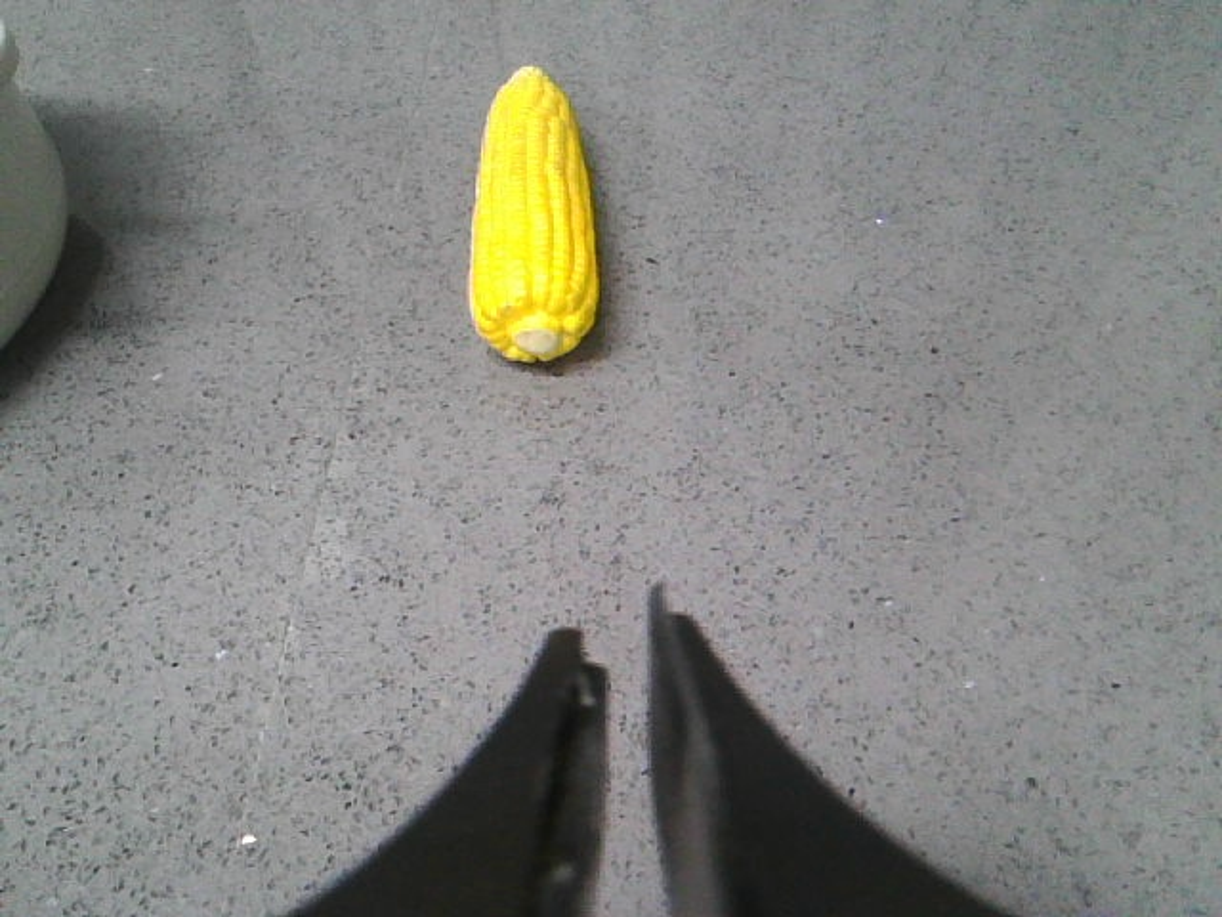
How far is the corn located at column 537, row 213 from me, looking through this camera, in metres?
0.377

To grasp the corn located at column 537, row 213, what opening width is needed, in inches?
2.0

